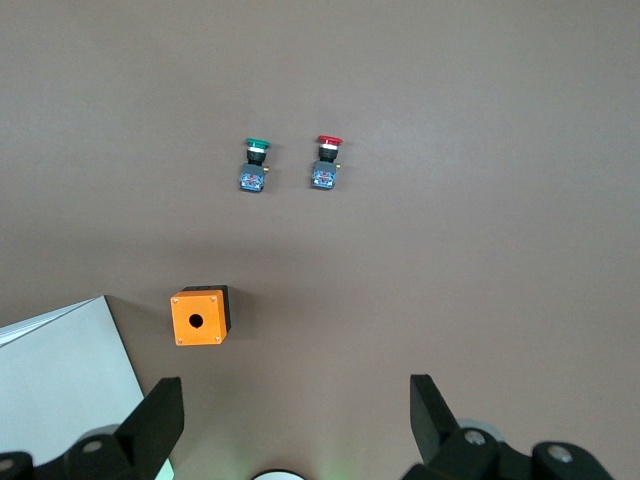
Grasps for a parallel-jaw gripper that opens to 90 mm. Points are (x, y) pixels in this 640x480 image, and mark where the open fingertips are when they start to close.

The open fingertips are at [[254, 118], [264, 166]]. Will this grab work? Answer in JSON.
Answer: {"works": false, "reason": "finger_hits_object"}

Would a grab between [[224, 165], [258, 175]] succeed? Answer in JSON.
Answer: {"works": false, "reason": "finger_hits_object"}

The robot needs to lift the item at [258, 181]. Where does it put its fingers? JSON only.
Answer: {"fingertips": [[240, 162], [274, 169]]}

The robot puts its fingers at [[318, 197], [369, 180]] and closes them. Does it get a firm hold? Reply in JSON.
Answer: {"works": false, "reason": "slips"}

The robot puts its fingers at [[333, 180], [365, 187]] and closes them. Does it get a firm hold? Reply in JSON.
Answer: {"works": false, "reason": "finger_hits_object"}

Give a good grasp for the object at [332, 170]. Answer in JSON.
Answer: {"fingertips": [[309, 159], [343, 165]]}

